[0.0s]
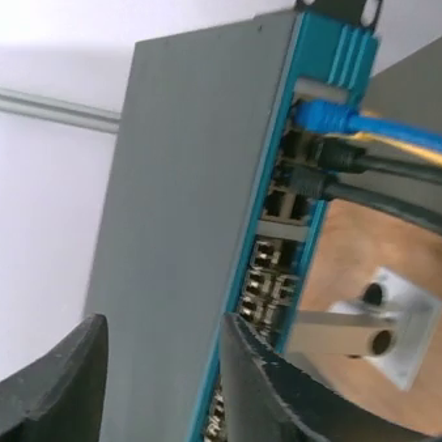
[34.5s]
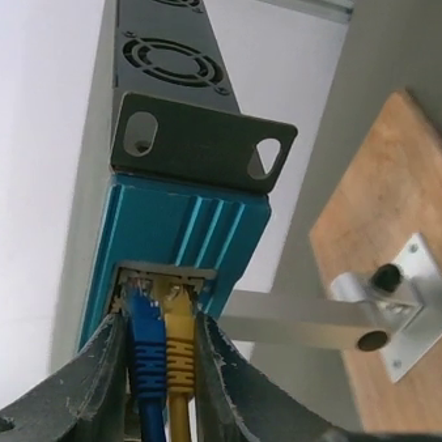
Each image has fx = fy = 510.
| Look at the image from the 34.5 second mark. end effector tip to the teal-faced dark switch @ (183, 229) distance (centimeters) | 3 |
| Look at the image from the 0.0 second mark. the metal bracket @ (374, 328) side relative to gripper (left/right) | right |
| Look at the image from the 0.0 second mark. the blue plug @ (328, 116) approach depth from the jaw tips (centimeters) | 10 |
